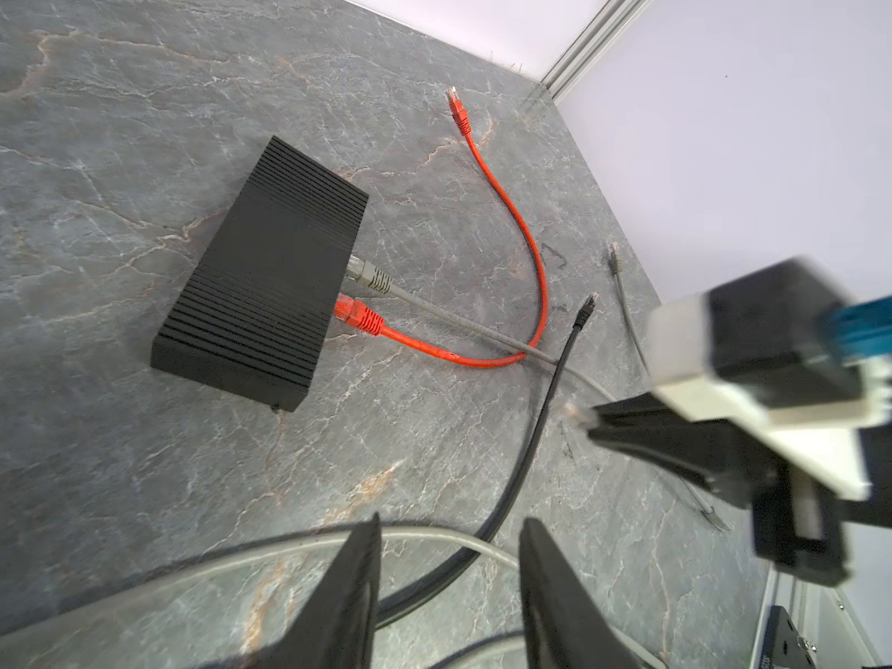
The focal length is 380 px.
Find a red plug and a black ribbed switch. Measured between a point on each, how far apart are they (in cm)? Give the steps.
Red plug: pixel (456, 107), depth ≈ 40.6 cm
Black ribbed switch: pixel (241, 335), depth ≈ 17.4 cm
Gap in the image plane ≈ 25.0 cm
Depth gap = 40.6 − 17.4 = 23.2 cm
Straight-line distance = √(gap in the image plane² + depth gap²) = √(25.0² + 23.2²) = 34.1 cm
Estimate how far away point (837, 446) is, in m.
0.136
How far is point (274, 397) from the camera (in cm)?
18.6
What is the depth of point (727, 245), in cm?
56.1
